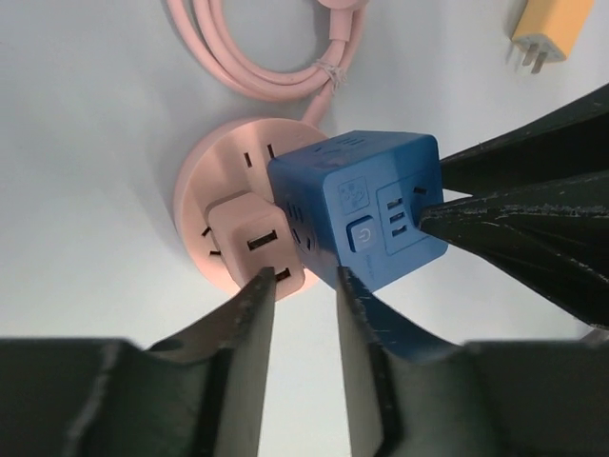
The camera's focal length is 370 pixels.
Which direction, left or right in the image, do you nudge the blue cube socket to move it nearer the plug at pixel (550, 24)? Right
If the robot must leave behind whichever item appears nearer the bottom of the photo, which of the blue cube socket or the plug does it take? The plug
A rangefinder aimed at the blue cube socket accidentally measured the plug instead. Is the resulting reading for the blue cube socket too high or too low? Too high
From the camera's view, which way should the gripper move to reach the plug: left or right? Right
